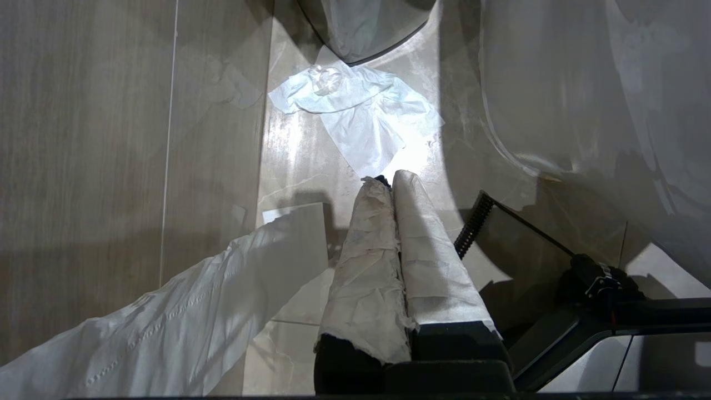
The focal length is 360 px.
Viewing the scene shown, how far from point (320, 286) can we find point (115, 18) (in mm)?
482

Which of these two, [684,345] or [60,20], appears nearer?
[60,20]

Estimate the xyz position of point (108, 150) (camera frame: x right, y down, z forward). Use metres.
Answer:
(-0.169, -0.037, 0.243)

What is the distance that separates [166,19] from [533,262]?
0.605 m

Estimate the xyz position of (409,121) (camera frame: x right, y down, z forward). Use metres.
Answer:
(0.086, -0.134, 0.589)

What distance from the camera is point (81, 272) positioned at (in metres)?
0.233

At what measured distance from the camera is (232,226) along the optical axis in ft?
1.608

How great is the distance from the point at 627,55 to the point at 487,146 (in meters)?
0.361

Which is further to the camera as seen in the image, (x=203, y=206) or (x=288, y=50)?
(x=288, y=50)

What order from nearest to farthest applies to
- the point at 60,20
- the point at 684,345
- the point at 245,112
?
the point at 60,20 < the point at 684,345 < the point at 245,112

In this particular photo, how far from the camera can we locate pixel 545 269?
1.986ft

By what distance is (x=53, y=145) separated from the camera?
20.0cm

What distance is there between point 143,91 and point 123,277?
0.467 feet

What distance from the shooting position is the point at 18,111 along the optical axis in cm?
17.8

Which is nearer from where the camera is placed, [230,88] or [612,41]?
[612,41]

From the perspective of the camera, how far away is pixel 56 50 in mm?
194

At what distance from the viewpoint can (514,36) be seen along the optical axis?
0.488m

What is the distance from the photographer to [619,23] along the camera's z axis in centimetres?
24.5

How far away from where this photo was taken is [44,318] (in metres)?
0.209

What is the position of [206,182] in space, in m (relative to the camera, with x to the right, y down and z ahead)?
(-0.165, -0.024, 0.397)

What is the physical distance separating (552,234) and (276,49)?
0.549 meters

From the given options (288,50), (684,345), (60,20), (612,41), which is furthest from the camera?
(288,50)

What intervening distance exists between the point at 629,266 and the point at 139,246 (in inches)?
28.69
